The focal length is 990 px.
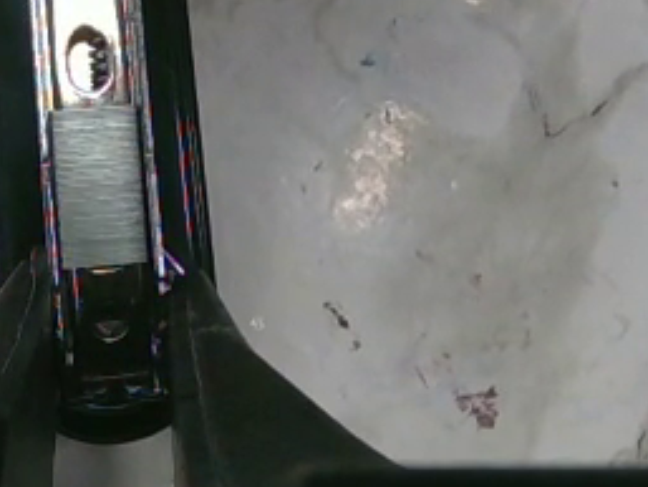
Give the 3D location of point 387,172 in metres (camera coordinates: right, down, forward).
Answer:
(0.011, -0.013, 0.177)

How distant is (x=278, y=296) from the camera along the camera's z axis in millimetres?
174

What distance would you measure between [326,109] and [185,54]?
0.03 metres

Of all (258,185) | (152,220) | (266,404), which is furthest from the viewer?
(258,185)

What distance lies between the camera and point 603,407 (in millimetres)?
192

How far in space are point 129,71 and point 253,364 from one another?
0.05 m

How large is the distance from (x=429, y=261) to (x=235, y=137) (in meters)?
0.04

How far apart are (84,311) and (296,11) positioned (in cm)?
7.5

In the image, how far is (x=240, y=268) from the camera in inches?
6.74

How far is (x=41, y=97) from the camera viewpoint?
13.4 centimetres

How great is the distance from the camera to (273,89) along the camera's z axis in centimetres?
17.1

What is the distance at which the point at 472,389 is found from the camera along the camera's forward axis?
0.18m

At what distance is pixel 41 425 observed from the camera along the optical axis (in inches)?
3.35

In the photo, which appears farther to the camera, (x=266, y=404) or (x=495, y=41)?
(x=495, y=41)

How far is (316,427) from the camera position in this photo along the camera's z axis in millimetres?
87

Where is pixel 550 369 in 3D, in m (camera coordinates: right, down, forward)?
(0.040, 0.022, 0.189)

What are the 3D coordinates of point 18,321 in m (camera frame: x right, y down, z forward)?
(-0.036, 0.009, 0.113)

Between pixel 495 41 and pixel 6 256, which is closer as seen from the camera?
pixel 6 256

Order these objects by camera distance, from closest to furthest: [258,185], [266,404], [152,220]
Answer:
[266,404]
[152,220]
[258,185]

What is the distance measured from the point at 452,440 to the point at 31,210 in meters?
0.09

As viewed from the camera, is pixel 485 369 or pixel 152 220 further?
pixel 485 369

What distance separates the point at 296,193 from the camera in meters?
0.17
